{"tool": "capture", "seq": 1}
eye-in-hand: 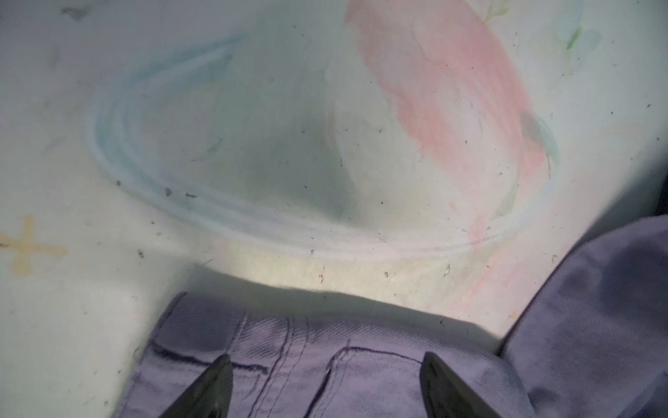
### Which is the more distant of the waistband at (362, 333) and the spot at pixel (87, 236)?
the waistband at (362, 333)

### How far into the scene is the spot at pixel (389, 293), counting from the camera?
152 millimetres

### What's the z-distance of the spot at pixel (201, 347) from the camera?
114 millimetres

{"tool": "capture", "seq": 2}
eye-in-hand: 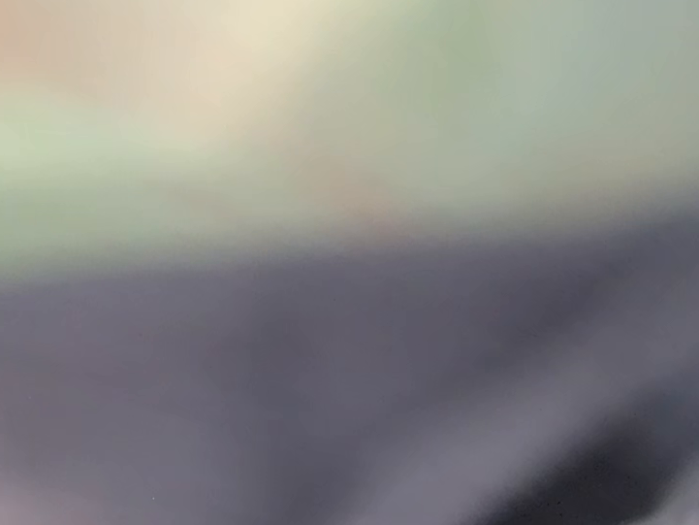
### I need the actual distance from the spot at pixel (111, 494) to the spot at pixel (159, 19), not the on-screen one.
75 millimetres

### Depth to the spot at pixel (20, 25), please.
110 millimetres

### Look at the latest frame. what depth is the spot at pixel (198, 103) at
111 millimetres

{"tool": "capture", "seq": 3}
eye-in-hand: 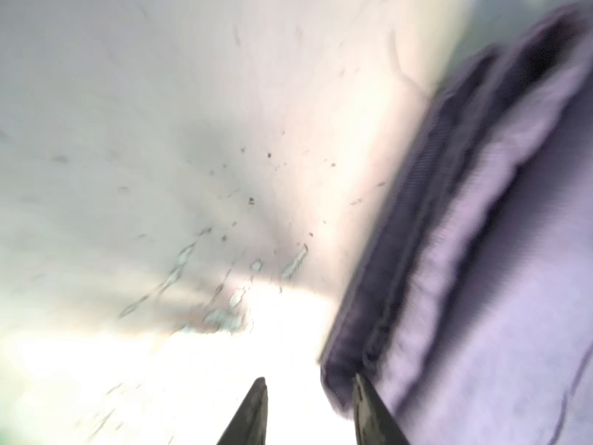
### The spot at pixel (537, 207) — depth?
81 millimetres

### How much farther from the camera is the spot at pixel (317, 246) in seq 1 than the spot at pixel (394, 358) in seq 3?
34 millimetres

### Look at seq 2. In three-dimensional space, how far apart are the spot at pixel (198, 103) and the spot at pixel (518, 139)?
52 millimetres

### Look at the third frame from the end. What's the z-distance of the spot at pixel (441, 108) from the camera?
137 millimetres

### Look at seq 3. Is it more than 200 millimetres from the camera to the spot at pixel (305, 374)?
nope

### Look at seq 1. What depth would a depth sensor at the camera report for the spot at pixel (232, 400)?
126 millimetres

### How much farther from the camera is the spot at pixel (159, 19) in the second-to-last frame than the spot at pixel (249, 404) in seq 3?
36 millimetres

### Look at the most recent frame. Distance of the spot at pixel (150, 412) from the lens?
106 millimetres

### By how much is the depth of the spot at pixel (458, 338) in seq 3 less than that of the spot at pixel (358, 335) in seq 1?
49 millimetres

